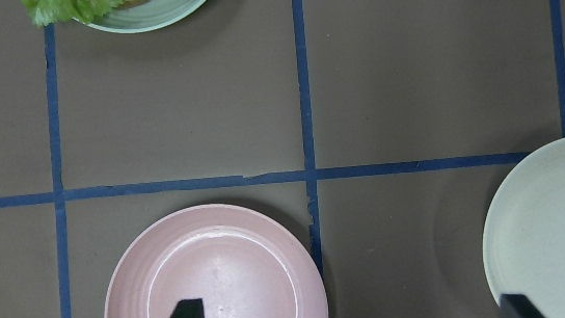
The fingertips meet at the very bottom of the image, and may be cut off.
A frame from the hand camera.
Query: how far is the white plate @ <563, 220> off the gripper centerline, left or right?
Result: right 21.6 centimetres
Query: Is the separation between the pink plate @ <223, 255> and the tool tip below 50 centimetres? Return a boolean.
Result: true
Query: If we only count the gripper's forward direction, how far is the white plate @ <563, 220> from the fingertips?
Result: 27.8 centimetres
